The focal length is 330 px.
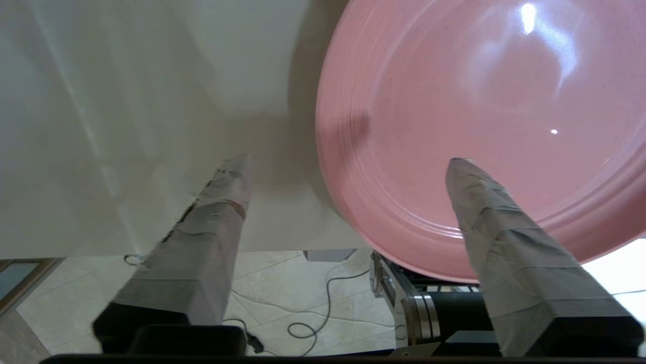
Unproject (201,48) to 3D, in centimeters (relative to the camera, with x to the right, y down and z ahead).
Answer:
(-6.0, -6.8, 15.9)

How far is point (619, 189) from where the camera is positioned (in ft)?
0.599

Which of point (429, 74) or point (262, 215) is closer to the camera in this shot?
point (429, 74)

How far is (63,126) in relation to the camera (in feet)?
0.593

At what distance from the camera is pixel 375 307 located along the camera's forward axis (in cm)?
160.3

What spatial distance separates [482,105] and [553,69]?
0.121 ft

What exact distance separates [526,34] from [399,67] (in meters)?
0.061

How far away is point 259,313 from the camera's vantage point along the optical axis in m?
1.643

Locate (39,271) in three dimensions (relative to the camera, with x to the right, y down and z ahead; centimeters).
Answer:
(-123.6, 36.8, 141.2)

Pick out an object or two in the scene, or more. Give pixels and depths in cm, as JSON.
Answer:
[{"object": "plate", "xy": [479, 101], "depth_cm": 17.3}]

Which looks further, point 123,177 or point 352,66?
point 123,177

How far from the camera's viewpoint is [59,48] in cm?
16.0

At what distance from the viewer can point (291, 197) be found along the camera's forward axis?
204 mm

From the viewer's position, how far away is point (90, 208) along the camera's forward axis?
8.27 inches

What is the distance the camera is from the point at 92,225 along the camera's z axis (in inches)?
8.56

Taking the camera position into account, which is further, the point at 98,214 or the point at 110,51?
the point at 98,214

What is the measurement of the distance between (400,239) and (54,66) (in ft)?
0.674

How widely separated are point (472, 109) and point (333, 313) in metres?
1.597
